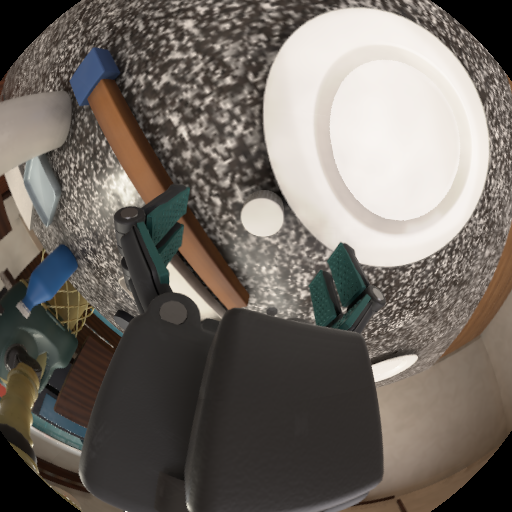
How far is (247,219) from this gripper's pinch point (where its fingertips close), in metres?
0.03

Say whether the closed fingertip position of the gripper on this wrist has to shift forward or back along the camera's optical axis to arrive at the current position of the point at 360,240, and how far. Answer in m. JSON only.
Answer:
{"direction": "forward", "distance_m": 0.022}

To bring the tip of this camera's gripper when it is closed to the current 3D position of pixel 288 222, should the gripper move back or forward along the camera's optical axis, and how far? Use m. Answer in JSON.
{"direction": "forward", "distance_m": 0.039}

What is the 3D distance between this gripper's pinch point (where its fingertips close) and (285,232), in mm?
55

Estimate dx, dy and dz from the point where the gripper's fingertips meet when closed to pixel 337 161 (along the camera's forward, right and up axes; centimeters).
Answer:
(-0.7, 6.5, 6.7)

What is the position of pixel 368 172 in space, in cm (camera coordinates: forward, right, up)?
(12.9, 9.7, 7.2)

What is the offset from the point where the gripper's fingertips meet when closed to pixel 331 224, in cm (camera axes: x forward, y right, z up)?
(1.7, 6.5, 1.8)

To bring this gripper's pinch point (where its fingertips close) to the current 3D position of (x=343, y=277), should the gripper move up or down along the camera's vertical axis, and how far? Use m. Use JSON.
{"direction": "down", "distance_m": 0.024}

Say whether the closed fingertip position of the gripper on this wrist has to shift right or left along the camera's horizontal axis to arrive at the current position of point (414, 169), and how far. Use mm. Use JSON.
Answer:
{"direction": "right", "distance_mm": 146}

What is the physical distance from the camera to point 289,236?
0.18 meters

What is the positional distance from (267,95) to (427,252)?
0.23 m

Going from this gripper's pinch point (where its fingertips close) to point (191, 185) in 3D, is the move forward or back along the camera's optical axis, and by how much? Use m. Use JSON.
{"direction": "forward", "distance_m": 0.026}

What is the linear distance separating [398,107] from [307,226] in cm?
14.1

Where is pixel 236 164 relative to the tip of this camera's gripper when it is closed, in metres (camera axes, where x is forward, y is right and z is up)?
(0.011, -0.018, 0.069)

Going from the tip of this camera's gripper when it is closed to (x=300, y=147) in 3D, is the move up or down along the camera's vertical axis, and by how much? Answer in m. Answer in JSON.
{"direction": "up", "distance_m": 0.070}

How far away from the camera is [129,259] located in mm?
62

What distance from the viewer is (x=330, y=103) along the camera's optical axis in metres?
0.10

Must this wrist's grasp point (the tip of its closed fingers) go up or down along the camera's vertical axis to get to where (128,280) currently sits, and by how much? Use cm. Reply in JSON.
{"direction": "down", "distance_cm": 2.4}

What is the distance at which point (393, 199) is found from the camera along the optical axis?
0.454 feet

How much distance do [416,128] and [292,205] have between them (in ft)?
0.47
